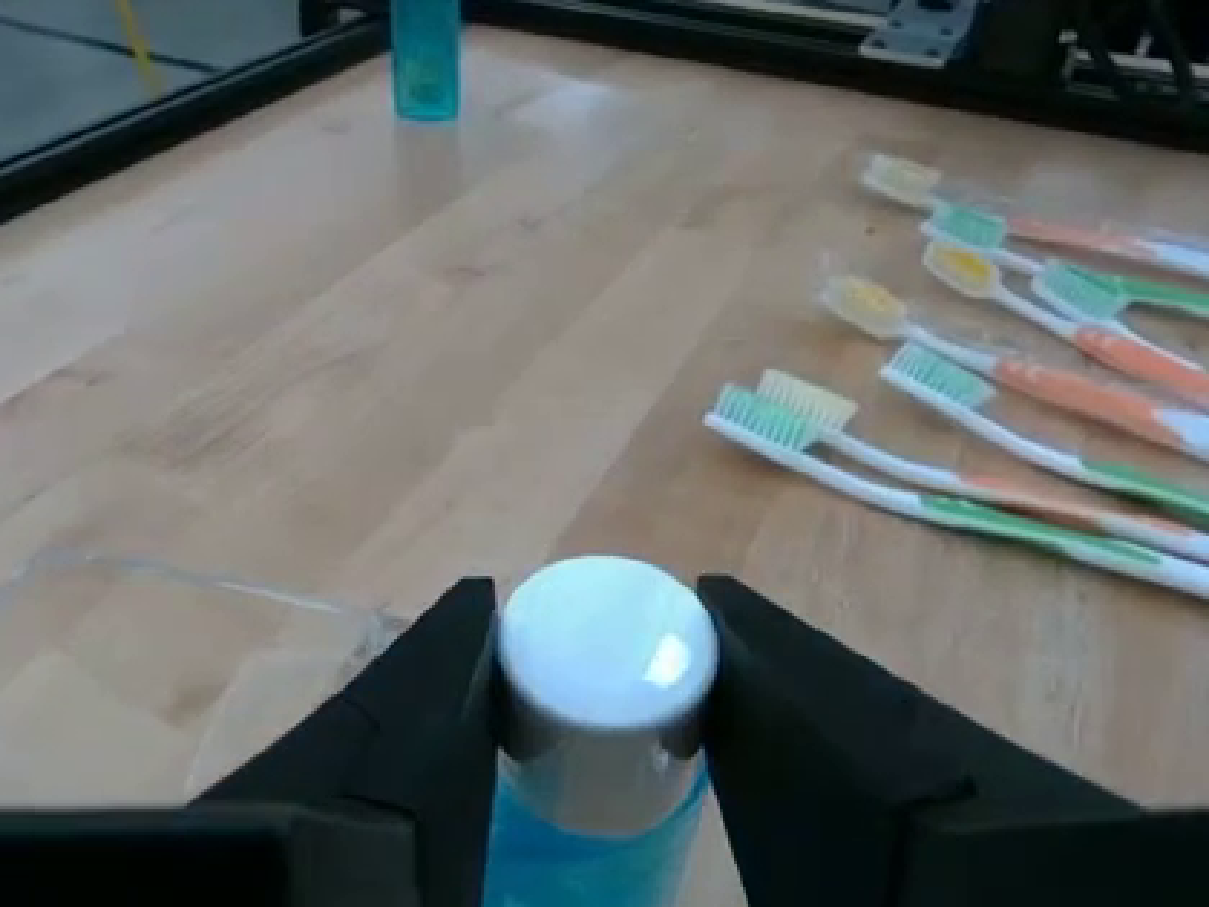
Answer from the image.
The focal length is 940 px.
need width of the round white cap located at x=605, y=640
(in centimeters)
1.9 cm.
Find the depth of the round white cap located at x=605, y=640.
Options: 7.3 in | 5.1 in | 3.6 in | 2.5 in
3.6 in
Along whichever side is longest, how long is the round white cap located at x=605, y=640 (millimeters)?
28 mm.
